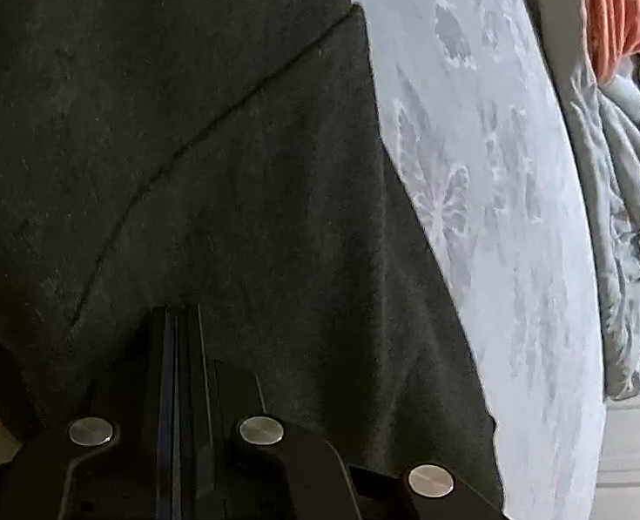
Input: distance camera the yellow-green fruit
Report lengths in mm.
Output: Yellow-green fruit not found
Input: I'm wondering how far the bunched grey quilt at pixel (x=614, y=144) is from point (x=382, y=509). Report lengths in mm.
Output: About 1455 millimeters
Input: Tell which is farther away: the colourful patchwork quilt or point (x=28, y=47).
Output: Not found
